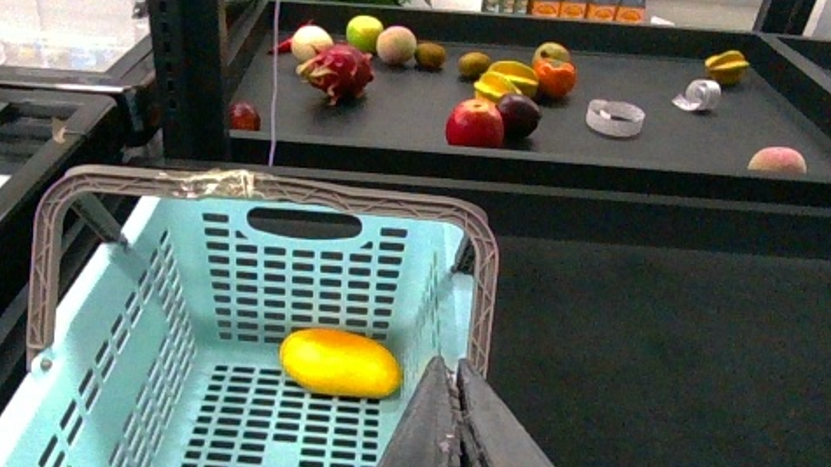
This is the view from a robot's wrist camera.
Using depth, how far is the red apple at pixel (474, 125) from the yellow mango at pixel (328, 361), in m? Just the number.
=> 0.604
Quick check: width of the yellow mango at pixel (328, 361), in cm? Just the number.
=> 6.1
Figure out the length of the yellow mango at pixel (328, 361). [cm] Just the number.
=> 11.8
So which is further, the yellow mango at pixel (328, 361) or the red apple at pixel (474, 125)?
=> red apple
